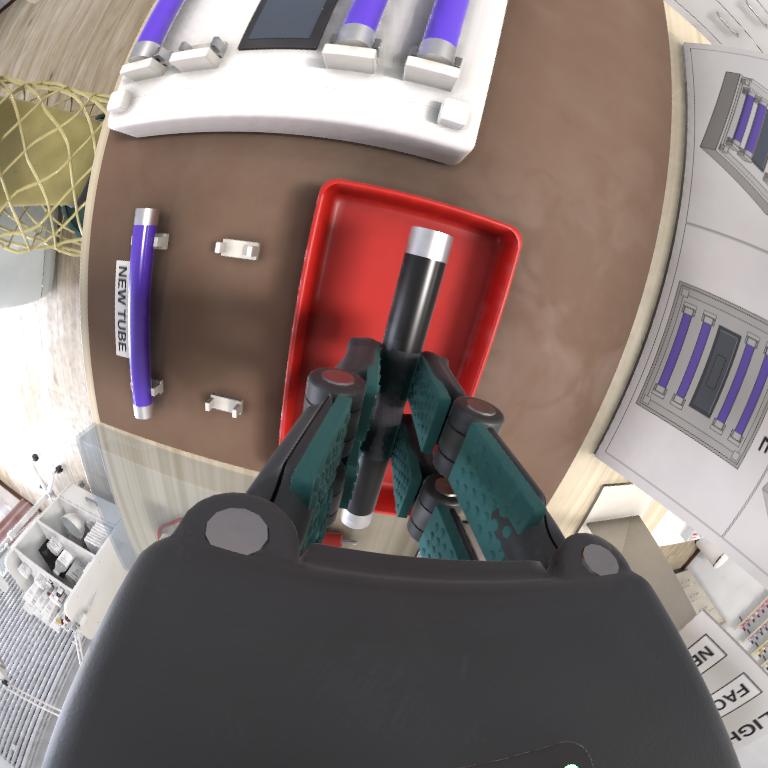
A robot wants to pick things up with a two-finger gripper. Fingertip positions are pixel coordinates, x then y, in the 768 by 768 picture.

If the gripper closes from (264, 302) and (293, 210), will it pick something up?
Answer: No

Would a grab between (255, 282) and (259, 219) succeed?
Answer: Yes

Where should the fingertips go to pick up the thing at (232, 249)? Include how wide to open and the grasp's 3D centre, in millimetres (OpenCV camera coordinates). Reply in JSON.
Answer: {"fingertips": [[212, 248], [270, 241]], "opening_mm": 37, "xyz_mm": [-81, -79, 163]}

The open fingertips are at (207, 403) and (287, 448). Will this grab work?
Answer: No

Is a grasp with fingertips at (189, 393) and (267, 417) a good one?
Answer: Yes

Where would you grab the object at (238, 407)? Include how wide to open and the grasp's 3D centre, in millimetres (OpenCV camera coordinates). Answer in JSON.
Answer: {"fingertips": [[213, 421], [242, 382]], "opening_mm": 41, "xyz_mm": [-104, 12, 201]}

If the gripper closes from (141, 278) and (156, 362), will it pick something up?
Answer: No

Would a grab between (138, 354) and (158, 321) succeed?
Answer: No

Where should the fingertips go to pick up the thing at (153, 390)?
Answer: [[119, 326], [180, 314]]

